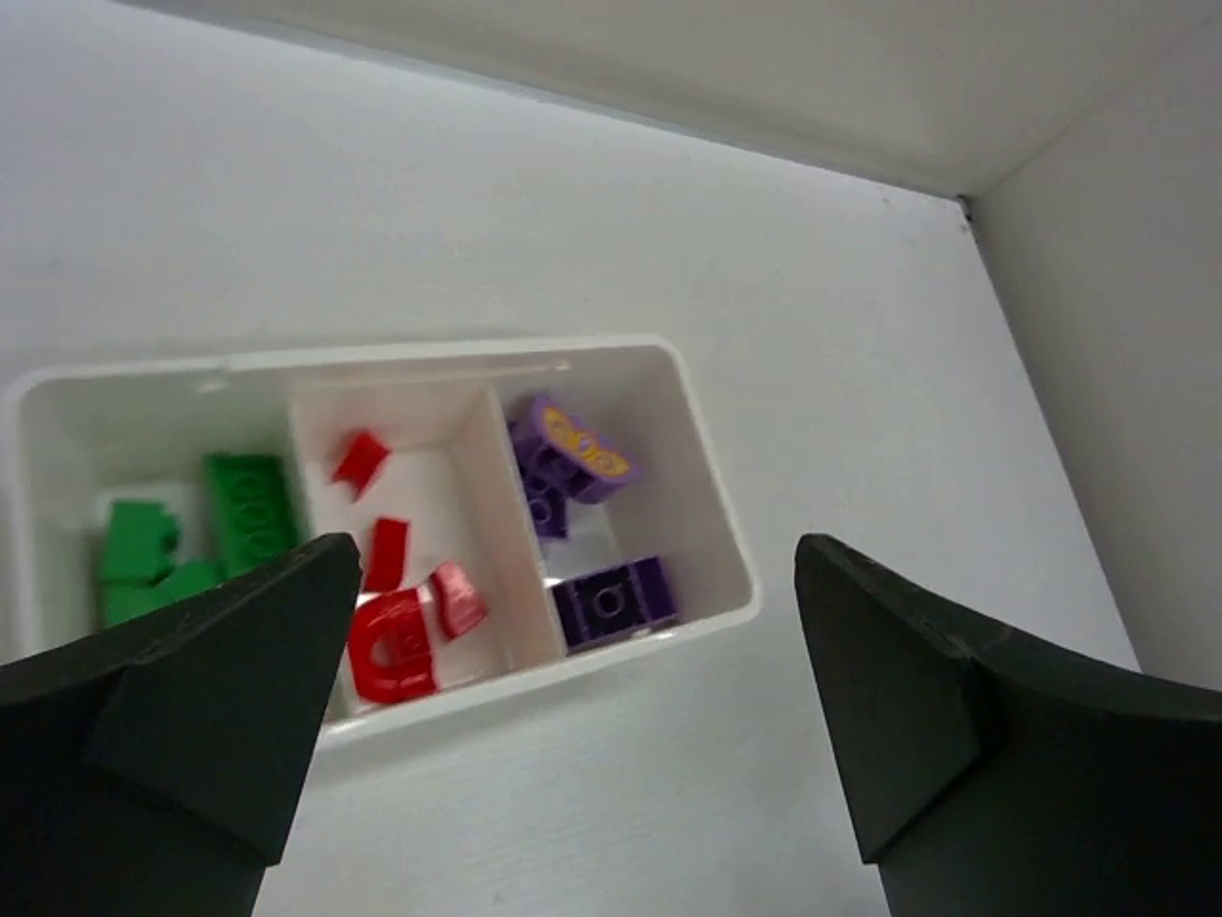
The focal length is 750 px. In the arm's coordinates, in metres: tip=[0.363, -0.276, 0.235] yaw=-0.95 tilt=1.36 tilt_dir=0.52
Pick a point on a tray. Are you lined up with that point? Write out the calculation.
Tray: pixel (713, 512)
Spot straight below the gripper: (394, 700)
Gap right in the image: about 0.125 m
Gap up in the image: about 0.084 m
Image right, in the arm's axes = (cos(yaw), sin(yaw)) = (cos(-0.95), sin(-0.95)) = (0.582, -0.813)
Image up, in the arm's axes = (-sin(yaw), cos(yaw)) = (0.813, 0.582)
Move = gap right * image right + gap up * image up = 0.125 * (0.582, -0.813) + 0.084 * (0.813, 0.582) = (0.141, -0.053) m
Target = tip + move = (0.363, -0.276) + (0.141, -0.053) = (0.504, -0.329) m
Length of the move = sqrt(0.141^2 + (-0.053)^2) = 0.151 m
Lined up (within 0.02 m)? 0.151 >= 0.02, so no
